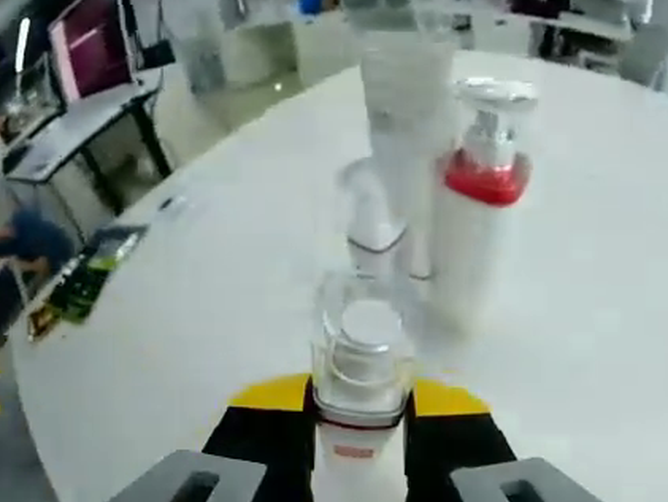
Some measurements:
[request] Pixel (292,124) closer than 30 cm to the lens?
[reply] Nope.
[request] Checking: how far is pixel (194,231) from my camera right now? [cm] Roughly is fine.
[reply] 37 cm.
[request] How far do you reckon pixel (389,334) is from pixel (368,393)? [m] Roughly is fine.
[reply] 0.02 m.
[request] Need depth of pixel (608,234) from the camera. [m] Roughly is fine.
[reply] 0.25 m.
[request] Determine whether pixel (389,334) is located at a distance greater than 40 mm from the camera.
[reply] Yep.
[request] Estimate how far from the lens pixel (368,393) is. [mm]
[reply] 85 mm.
